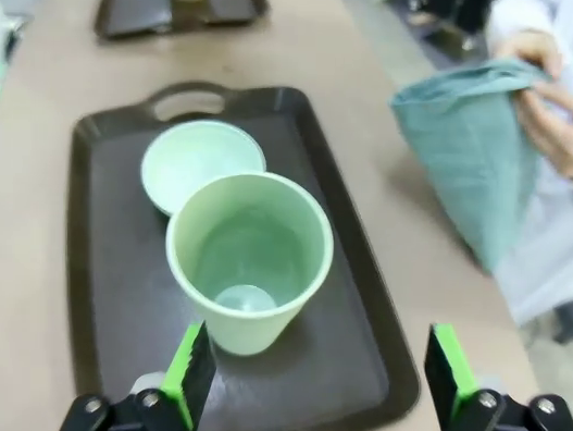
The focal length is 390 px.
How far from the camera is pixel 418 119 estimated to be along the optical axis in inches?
13.78

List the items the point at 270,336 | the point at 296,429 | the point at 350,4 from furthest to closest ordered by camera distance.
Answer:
the point at 350,4, the point at 296,429, the point at 270,336

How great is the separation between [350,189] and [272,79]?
19.4 cm

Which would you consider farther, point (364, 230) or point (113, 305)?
point (364, 230)

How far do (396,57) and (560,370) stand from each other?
1785mm

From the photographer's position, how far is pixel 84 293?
0.326 m

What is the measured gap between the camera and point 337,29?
591 millimetres

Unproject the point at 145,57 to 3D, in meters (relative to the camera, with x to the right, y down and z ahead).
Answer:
(-0.206, -0.226, 0.513)

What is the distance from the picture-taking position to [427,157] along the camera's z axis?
0.368m

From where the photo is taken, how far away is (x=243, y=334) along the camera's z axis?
0.745 feet

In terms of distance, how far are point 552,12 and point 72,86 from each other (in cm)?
67.1

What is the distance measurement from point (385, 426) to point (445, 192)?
232 mm

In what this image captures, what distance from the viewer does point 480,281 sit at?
389 millimetres

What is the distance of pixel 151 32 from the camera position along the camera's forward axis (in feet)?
1.762

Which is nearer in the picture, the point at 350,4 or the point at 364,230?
the point at 364,230

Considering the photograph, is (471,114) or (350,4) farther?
(350,4)

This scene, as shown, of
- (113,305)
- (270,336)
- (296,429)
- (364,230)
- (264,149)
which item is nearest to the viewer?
(270,336)

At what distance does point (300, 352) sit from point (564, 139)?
0.982 ft

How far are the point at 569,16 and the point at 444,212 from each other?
12.65 inches

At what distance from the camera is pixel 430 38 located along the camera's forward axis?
7.185ft

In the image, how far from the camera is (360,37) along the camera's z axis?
0.589 m

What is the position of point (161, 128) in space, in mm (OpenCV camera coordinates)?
(-148, -101, 441)

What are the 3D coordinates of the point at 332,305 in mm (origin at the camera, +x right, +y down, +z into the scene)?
(42, 83, 356)
